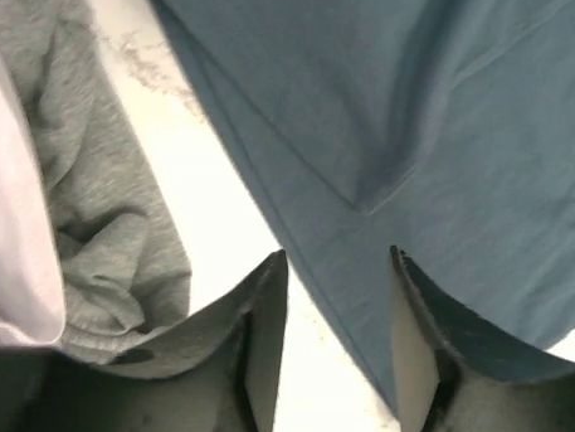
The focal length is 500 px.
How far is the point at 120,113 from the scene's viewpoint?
23.6 centimetres

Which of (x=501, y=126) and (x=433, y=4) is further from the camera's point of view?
(x=501, y=126)

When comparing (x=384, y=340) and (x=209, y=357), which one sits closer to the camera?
(x=209, y=357)

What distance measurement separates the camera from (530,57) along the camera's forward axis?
0.841 feet

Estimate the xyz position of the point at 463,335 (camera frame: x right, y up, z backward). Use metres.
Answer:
(0.031, -0.021, -0.084)

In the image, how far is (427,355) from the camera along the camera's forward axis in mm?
77

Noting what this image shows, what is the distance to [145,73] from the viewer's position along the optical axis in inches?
9.32

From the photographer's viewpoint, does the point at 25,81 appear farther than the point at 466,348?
Yes

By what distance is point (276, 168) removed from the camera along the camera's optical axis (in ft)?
0.863

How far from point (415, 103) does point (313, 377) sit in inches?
7.41

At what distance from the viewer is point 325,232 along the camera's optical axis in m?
0.282

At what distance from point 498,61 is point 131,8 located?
0.614ft

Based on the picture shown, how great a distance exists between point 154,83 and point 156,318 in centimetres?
11.8

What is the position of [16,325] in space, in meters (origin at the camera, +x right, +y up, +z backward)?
(-0.110, -0.045, -0.216)

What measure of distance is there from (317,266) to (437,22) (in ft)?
0.489

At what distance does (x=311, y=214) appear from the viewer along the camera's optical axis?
0.276m

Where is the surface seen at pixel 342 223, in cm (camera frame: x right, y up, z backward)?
(3.2, -0.4, -28.1)

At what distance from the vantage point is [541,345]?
338 mm

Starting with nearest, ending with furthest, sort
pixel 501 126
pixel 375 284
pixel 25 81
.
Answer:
pixel 25 81
pixel 501 126
pixel 375 284

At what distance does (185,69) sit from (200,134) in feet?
0.105

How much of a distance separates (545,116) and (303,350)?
20.5cm

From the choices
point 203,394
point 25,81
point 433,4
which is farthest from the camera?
point 433,4

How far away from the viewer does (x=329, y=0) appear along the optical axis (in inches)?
9.14
